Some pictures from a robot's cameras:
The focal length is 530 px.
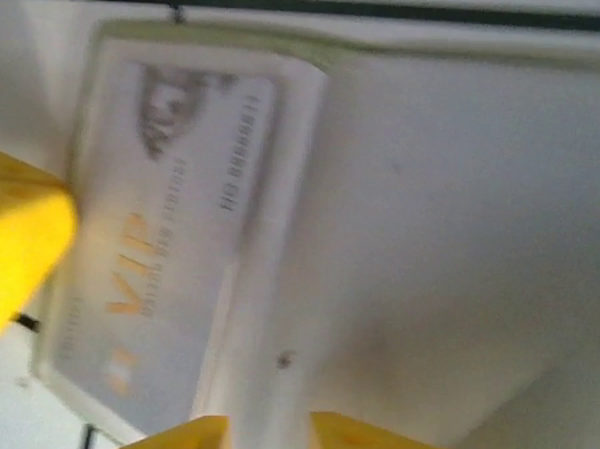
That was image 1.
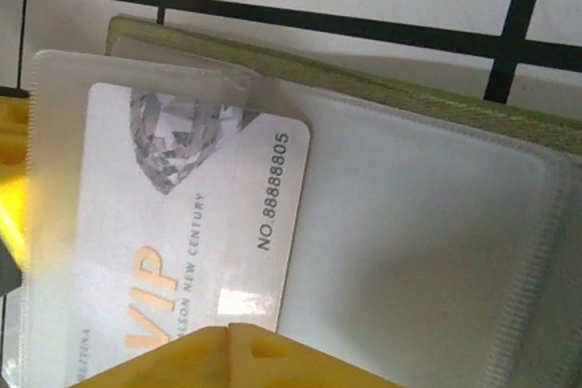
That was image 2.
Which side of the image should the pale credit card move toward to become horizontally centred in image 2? right
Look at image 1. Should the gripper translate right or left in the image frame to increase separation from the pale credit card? right
